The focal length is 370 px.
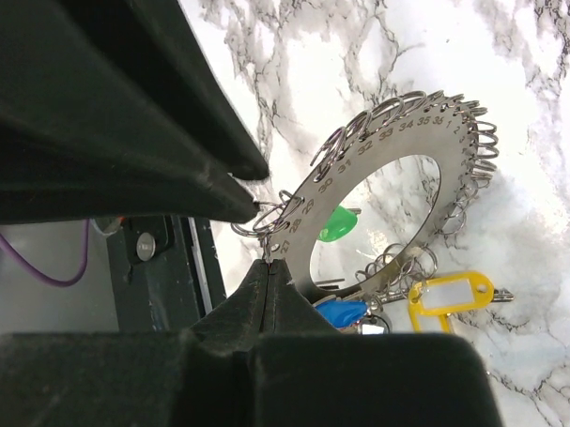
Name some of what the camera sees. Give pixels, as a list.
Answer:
- keyring (396,141)

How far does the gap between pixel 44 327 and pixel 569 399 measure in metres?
0.579

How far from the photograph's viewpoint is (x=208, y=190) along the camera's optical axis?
95 millimetres

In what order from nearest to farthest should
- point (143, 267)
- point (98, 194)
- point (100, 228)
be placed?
point (98, 194) → point (143, 267) → point (100, 228)

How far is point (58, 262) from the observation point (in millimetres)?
499

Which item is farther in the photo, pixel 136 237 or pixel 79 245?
pixel 79 245

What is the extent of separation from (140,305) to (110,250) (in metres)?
0.087

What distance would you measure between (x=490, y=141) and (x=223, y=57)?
259mm

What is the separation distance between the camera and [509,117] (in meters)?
0.223

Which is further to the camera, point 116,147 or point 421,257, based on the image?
point 421,257

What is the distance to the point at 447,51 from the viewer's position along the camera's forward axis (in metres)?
0.248

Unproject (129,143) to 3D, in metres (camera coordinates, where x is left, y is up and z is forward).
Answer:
(0.029, 0.013, 0.068)

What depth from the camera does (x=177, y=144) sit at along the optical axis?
3.23 inches

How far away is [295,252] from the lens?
0.522ft

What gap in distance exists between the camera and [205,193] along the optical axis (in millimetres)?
96

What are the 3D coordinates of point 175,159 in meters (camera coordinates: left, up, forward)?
(0.024, 0.012, 0.081)

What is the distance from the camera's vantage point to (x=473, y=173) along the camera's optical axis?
0.735ft

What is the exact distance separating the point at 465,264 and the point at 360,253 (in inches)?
2.74
